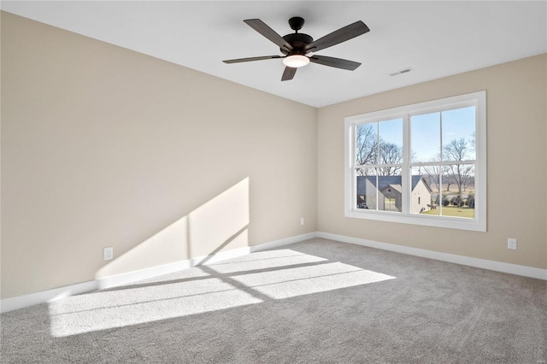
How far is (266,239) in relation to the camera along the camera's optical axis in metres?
4.71

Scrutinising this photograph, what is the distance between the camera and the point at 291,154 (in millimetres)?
5141

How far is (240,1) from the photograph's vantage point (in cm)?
233

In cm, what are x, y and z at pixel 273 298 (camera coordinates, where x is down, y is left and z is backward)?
(112, 0, -275)

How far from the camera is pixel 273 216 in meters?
4.84

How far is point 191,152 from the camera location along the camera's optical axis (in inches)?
147

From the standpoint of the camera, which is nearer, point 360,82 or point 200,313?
point 200,313

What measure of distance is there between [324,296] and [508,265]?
8.09ft

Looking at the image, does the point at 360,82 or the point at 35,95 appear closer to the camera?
the point at 35,95

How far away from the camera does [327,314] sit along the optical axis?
96.1 inches

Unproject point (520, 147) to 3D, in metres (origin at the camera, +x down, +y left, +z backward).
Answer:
(-0.41, -2.94, -3.41)

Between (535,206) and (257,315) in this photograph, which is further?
(535,206)

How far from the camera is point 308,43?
8.73 feet

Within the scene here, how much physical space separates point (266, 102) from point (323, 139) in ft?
4.77

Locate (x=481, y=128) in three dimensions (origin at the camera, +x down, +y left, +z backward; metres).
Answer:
(-0.69, -2.69, -3.70)

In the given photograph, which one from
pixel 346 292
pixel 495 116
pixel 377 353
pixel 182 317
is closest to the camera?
pixel 377 353

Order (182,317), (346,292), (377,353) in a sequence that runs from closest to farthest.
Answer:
(377,353)
(182,317)
(346,292)

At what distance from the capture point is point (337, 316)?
2.39 meters

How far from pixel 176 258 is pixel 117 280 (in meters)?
0.69

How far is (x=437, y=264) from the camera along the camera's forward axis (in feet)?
12.6

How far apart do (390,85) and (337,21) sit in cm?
210

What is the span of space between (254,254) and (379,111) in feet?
10.0

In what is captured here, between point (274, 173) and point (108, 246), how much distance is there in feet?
8.76
